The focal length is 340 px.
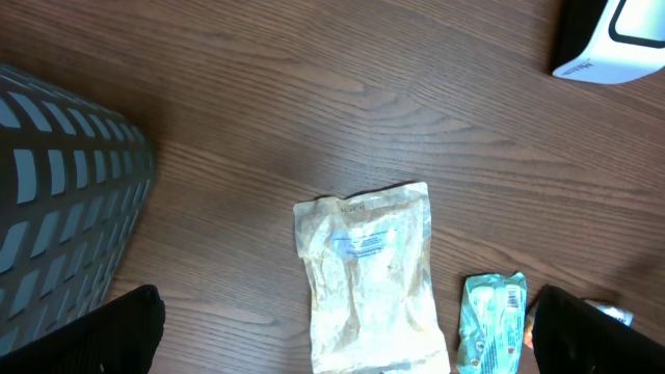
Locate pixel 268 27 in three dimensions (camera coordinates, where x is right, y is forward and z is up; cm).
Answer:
(-6.9, 35.0, 16.7)

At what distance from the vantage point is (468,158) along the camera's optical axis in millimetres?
384

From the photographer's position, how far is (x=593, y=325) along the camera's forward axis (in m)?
0.072

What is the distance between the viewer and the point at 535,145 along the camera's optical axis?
389mm

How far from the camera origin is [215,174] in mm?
365

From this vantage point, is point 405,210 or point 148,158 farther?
point 405,210

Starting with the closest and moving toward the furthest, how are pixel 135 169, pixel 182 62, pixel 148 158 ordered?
pixel 135 169
pixel 148 158
pixel 182 62

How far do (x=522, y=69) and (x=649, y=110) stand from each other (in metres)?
0.168

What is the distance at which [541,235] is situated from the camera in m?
0.404

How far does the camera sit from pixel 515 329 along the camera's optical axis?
15.15 inches

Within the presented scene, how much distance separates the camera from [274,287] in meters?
0.387

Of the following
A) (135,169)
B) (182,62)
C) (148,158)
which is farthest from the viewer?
(182,62)

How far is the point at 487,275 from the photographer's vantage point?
397 mm

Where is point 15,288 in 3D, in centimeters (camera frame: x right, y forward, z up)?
(-16.4, 17.1, -5.1)

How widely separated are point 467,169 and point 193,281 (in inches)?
13.19

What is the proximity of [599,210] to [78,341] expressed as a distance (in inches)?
19.82

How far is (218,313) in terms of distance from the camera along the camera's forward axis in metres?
0.386

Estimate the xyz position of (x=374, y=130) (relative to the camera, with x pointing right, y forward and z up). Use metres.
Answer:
(0.044, 0.372, 0.063)

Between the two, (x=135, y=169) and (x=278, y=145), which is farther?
(x=278, y=145)

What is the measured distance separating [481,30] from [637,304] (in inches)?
15.68

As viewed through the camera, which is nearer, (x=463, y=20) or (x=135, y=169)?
(x=135, y=169)

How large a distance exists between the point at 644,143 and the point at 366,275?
369 millimetres

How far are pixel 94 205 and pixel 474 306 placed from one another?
0.378 meters
